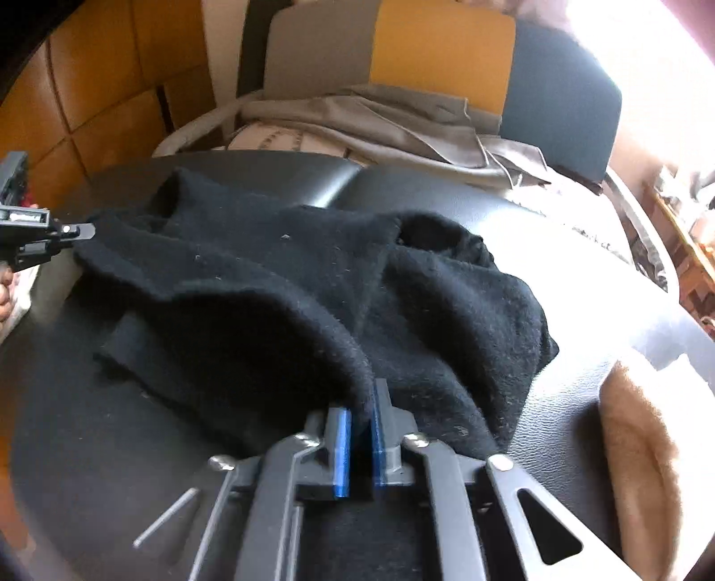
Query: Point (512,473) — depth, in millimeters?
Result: 61 millimeters.
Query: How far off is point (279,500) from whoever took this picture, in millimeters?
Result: 55 millimeters.
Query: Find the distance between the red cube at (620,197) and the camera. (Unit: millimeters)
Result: Not in frame.
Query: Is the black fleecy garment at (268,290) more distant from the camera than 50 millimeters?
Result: Yep.
